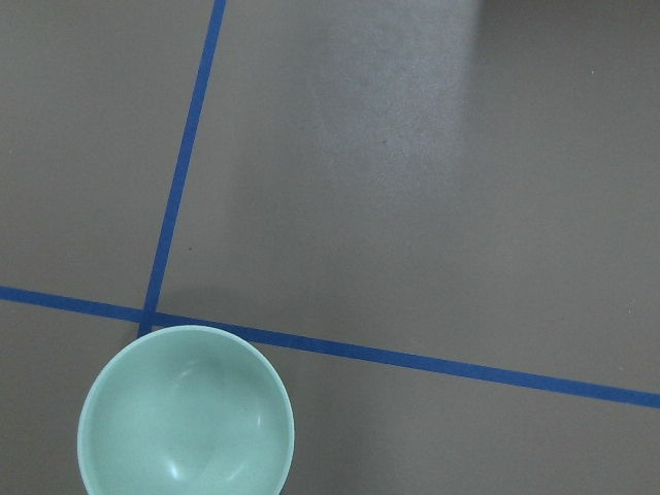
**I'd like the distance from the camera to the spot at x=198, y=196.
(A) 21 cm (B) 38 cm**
(B)

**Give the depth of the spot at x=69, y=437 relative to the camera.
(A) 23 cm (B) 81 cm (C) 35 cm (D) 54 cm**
(C)

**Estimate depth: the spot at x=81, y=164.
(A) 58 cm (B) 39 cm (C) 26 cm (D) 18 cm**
(B)

